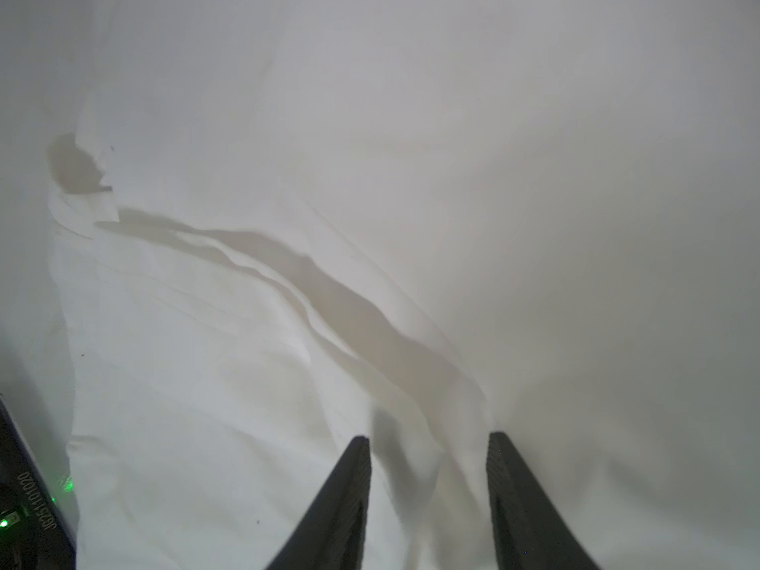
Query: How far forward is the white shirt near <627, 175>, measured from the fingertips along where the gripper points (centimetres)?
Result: 3.4 centimetres
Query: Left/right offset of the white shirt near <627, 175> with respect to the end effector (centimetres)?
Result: Right 5.6 centimetres
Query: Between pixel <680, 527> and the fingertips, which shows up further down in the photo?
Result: Pixel <680, 527>
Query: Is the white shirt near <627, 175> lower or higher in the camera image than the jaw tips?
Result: Higher
